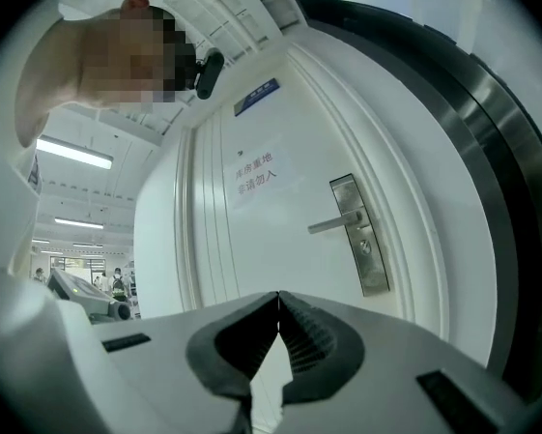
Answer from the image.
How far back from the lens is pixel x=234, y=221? around 59.7 centimetres
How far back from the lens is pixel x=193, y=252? around 72.2 centimetres
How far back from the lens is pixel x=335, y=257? around 36.9 centimetres
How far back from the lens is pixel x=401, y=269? around 25.1 centimetres
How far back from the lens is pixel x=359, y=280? around 32.3 centimetres
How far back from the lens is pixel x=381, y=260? around 29.8 centimetres
